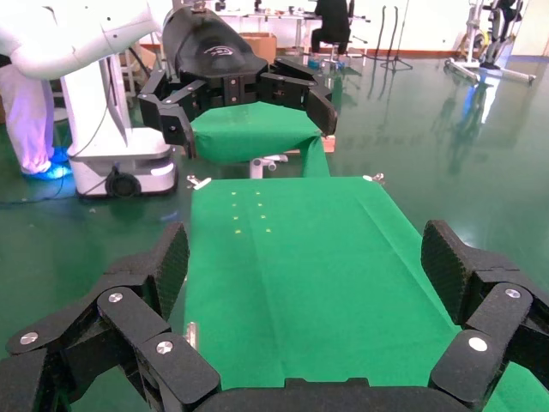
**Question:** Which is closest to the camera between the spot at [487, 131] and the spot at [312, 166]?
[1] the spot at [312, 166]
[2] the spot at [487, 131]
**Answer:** [1]

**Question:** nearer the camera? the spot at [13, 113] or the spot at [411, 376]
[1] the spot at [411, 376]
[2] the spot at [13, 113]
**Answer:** [1]

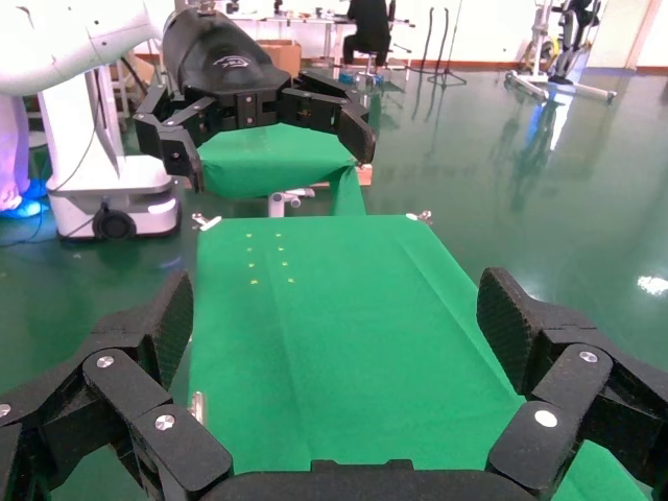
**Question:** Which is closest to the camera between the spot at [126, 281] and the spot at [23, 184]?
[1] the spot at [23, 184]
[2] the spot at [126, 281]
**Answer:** [2]

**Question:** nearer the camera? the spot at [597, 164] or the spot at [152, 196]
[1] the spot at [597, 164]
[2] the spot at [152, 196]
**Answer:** [2]

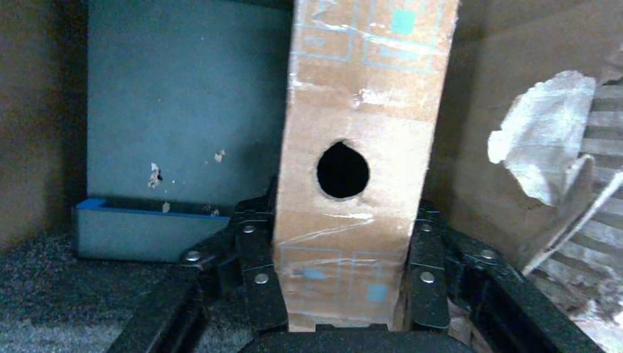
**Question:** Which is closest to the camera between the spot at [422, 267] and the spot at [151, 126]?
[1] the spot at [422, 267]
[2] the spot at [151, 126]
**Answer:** [1]

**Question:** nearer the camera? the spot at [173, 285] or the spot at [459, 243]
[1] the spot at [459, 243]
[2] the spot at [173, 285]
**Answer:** [2]

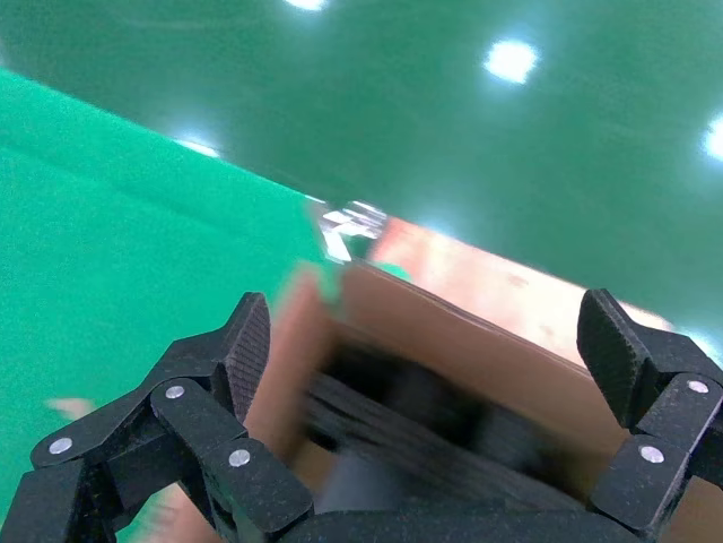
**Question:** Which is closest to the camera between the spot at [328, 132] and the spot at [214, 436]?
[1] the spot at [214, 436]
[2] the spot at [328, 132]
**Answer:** [1]

